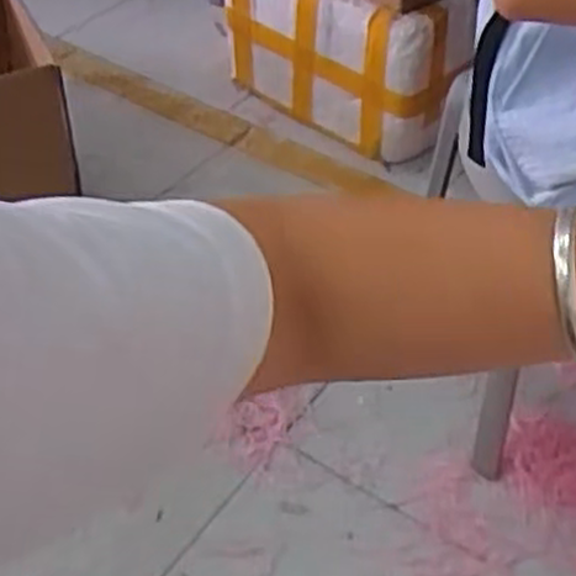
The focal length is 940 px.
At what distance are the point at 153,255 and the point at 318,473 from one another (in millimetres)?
1003

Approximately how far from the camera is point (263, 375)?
0.361m

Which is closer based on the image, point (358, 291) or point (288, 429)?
point (358, 291)

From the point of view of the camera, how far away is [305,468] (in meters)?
1.267

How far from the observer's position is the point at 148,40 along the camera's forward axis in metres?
2.103

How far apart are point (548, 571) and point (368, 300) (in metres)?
0.892

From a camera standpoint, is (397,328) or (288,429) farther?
(288,429)

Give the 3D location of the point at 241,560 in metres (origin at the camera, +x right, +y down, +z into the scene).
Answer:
(-0.051, 0.314, 1.175)

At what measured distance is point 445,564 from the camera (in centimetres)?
115.2

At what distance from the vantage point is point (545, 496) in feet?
3.978

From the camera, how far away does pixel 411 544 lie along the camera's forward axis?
1.171 m

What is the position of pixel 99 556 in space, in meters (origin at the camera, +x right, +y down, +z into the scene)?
(-0.216, 0.307, 1.184)

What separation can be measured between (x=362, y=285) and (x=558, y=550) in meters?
0.906

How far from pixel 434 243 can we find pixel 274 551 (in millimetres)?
910

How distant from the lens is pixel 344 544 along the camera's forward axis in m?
1.181

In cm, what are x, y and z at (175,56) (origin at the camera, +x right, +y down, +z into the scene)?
(-24.8, -51.4, 206.5)

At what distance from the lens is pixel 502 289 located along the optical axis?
1.104 feet

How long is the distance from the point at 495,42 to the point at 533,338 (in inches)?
23.12

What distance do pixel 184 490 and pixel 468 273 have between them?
38.18 inches

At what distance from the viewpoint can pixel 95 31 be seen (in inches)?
85.06
